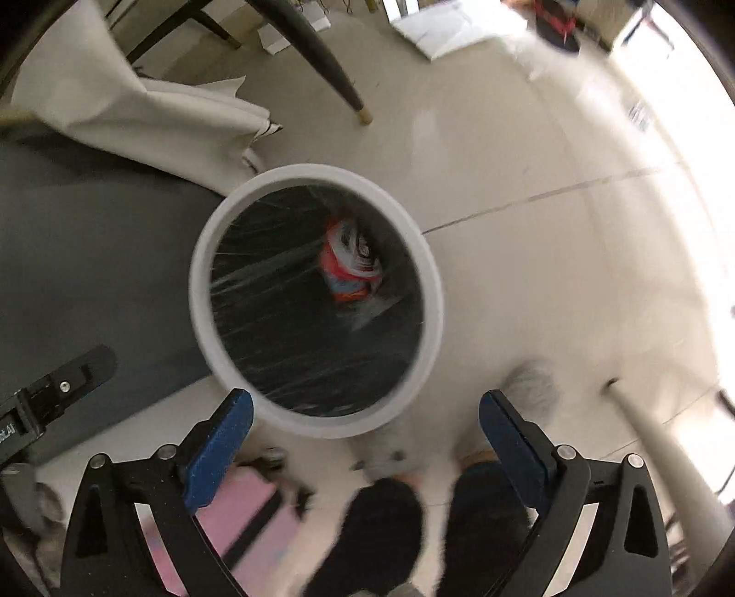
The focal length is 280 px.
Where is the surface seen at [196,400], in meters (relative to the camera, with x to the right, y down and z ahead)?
(-0.332, 0.174, 0.469)

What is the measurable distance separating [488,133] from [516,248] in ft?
0.649

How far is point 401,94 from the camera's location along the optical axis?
0.384m

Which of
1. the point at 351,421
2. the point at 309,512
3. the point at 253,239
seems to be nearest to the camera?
the point at 351,421

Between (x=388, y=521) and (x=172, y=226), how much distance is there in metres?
0.551

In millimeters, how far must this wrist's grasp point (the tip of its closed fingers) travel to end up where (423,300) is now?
90

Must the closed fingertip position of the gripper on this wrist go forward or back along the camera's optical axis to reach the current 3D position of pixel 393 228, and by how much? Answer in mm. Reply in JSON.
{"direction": "forward", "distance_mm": 65}

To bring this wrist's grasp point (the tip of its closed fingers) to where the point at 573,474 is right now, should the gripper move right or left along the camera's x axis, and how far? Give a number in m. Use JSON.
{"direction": "right", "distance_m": 0.056}

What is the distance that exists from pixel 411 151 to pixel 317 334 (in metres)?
0.324

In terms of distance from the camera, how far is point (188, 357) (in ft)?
1.234

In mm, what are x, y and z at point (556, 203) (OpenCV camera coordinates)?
(311, -176, 360)

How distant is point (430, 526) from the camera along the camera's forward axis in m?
0.556

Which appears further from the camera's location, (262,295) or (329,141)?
(329,141)

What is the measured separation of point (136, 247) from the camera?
28.1cm

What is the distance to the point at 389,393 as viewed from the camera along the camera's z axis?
0.227 metres

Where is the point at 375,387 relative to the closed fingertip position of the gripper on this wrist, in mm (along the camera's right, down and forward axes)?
(9, 34, 131)

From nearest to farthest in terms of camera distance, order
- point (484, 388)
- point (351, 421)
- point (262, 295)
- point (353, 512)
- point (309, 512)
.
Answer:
1. point (351, 421)
2. point (262, 295)
3. point (353, 512)
4. point (484, 388)
5. point (309, 512)

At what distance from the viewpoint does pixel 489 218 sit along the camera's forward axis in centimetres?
39.8

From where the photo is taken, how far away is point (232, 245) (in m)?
0.270

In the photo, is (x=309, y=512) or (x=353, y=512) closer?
(x=353, y=512)

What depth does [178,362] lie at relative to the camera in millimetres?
356

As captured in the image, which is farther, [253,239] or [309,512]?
[309,512]

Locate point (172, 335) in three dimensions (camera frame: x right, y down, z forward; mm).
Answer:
(-290, 34, 354)

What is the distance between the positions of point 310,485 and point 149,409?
1.411ft

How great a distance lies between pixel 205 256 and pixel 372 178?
0.986 feet

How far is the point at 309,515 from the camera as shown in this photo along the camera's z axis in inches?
25.39
